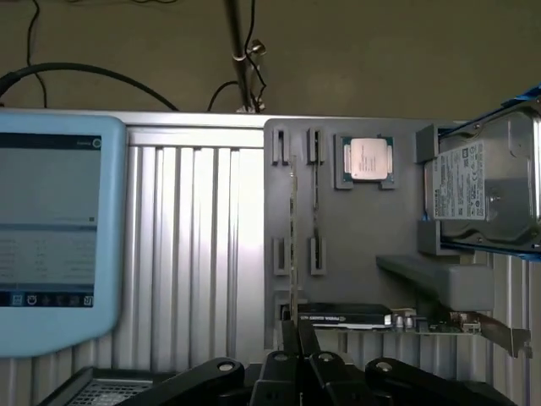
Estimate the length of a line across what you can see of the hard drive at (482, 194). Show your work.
Actual size ~ 10.2 cm
Edge pixels: (482, 117), (482, 247)
Apparent size = 247 - 117 = 130 px
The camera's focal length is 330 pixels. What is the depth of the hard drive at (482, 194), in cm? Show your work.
Distance = focal length * actual size / apparent size = 330 * 10.2 / 130 = 25.9 cm
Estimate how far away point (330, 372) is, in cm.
9.8
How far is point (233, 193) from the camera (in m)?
0.353
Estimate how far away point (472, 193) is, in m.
0.268
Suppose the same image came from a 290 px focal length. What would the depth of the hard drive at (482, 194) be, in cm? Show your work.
Distance = focal length * actual size / apparent size = 290 * 10.2 / 130 = 22.8 cm
